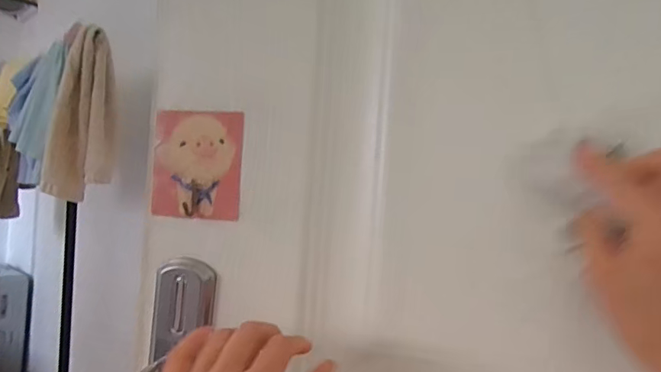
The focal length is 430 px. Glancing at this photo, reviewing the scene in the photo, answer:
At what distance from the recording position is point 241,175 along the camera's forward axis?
1.113 feet

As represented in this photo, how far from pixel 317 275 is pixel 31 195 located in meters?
1.852

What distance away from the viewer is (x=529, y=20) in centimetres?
30.5

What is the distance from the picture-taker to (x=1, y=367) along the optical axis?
1686 millimetres

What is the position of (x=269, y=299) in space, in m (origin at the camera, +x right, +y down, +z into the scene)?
(-0.047, 0.089, 0.331)

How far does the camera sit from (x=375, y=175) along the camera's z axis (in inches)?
12.62

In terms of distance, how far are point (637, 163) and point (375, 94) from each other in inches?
6.79

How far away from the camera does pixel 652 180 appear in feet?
0.764

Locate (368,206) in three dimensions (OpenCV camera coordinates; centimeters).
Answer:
(2.9, 1.6, 32.1)

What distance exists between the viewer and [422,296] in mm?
310

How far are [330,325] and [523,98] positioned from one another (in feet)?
0.706

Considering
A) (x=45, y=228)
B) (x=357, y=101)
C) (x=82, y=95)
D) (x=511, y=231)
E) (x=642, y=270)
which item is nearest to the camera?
(x=642, y=270)

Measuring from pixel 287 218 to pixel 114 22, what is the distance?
1577 millimetres

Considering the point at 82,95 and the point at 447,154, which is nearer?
the point at 447,154

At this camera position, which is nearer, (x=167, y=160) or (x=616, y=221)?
(x=616, y=221)

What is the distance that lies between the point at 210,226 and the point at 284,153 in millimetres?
84

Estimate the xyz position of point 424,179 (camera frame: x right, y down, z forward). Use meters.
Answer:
(0.069, -0.004, 0.311)

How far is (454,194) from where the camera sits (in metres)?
0.304

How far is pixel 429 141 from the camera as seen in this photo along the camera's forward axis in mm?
312

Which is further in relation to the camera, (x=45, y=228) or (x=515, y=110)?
(x=45, y=228)

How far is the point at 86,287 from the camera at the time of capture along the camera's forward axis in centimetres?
99.9

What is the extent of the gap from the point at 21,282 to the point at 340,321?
194.9 centimetres

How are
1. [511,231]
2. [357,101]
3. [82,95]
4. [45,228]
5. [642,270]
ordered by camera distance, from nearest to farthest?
1. [642,270]
2. [511,231]
3. [357,101]
4. [82,95]
5. [45,228]
